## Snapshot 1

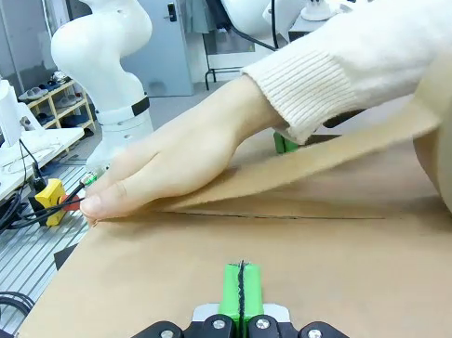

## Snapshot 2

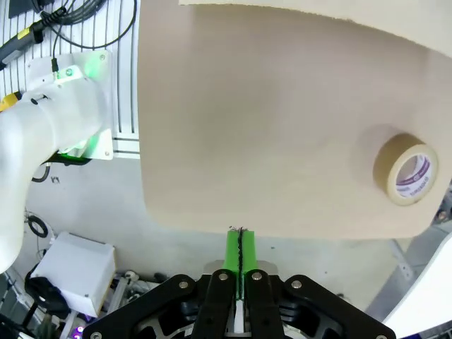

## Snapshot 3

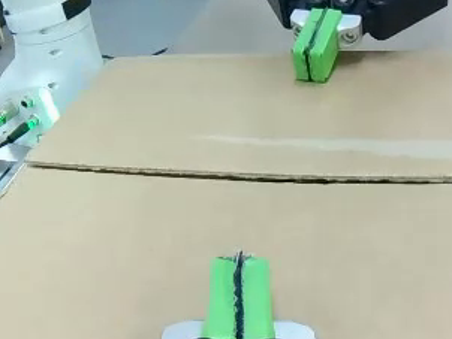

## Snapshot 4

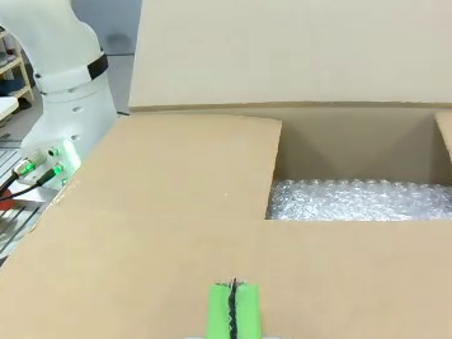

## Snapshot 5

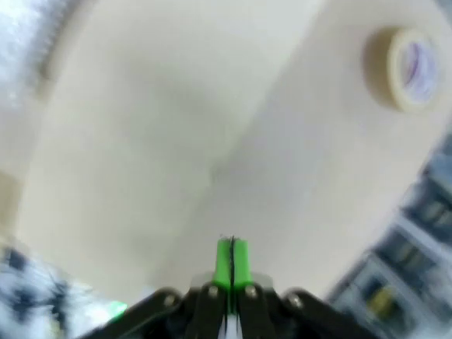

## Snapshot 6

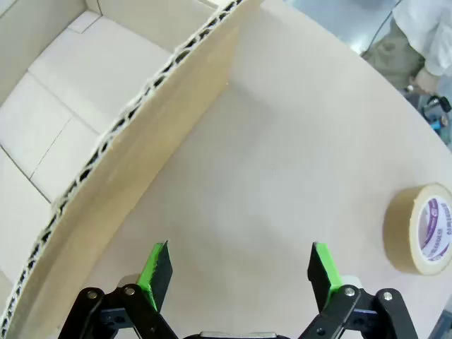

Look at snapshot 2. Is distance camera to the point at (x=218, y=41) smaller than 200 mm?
no
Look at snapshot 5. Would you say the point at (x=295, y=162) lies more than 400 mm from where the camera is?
no
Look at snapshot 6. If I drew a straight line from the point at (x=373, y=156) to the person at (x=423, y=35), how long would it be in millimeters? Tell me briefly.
Roughly 561 mm in a straight line.
